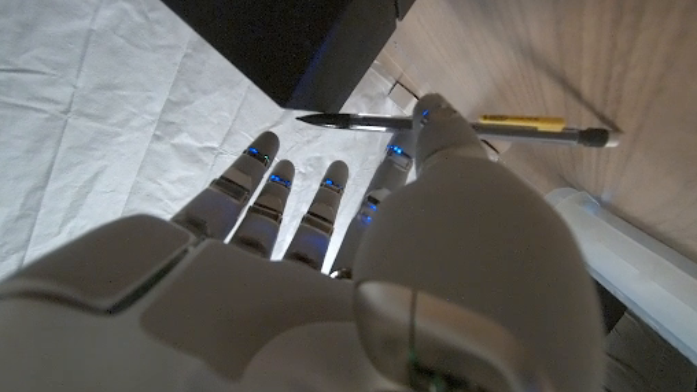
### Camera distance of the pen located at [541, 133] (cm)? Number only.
14

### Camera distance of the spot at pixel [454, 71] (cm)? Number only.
26

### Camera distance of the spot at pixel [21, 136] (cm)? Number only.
42

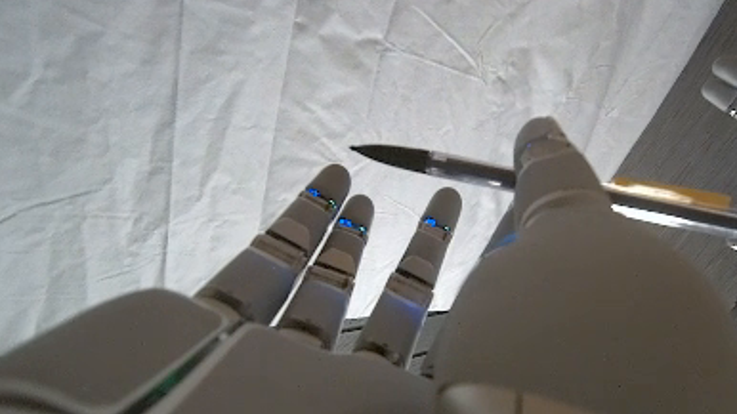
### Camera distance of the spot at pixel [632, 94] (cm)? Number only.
85

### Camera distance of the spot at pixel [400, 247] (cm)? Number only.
81

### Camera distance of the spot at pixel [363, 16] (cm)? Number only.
55

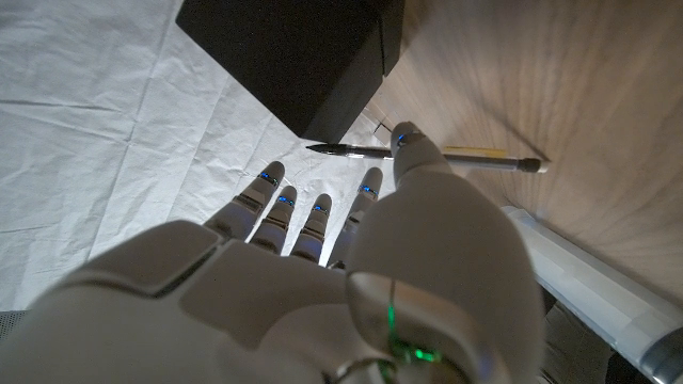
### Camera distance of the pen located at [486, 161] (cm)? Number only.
14

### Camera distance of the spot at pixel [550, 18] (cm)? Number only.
7

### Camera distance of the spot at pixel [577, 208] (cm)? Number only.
16

